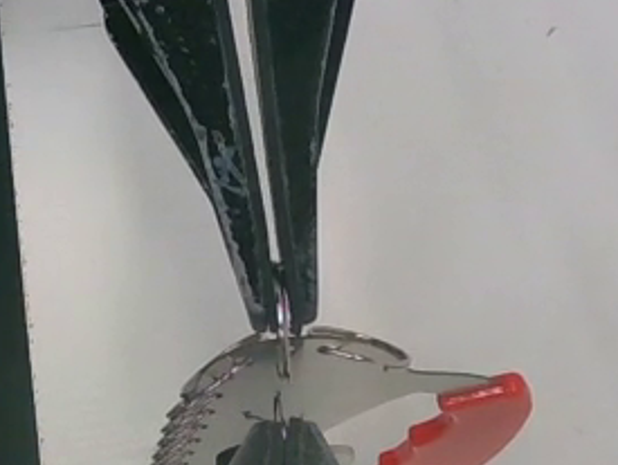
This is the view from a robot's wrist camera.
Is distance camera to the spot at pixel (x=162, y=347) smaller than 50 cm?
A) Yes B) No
A
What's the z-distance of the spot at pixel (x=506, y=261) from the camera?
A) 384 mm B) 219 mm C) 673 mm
A
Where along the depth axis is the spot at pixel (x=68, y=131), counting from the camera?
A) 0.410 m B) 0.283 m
A
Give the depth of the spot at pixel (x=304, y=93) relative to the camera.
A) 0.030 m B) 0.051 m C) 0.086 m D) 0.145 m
D
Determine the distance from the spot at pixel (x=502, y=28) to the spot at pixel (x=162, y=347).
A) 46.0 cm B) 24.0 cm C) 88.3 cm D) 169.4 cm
B
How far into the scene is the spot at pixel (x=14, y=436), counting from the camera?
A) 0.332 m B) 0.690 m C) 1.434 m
A
